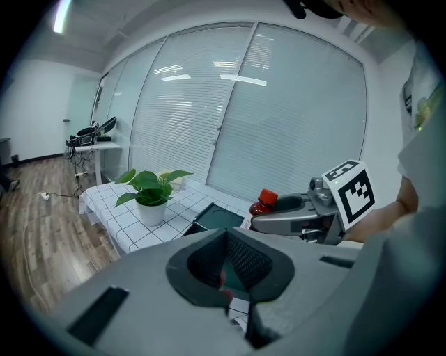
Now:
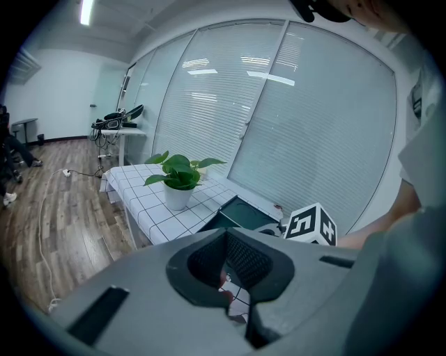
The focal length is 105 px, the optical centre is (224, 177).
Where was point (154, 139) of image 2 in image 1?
[129, 151]
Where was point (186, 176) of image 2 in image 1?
[156, 192]
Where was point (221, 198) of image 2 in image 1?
[199, 207]
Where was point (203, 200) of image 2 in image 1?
[180, 211]
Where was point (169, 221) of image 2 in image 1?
[147, 238]
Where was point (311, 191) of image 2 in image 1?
[290, 187]
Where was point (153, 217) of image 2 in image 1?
[131, 235]
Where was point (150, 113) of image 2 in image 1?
[123, 125]
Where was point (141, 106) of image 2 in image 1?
[114, 118]
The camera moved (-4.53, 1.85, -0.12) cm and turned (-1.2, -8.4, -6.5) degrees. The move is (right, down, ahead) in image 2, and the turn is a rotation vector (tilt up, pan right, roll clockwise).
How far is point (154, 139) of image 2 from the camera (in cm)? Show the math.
Match in image 1: (129, 151)
Lens distortion: too large to triangulate
Depth by eye ≈ 118.6 cm
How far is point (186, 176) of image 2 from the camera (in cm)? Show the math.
Match in image 1: (156, 192)
Lens distortion: too large to triangulate
Depth by eye ≈ 30.3 cm
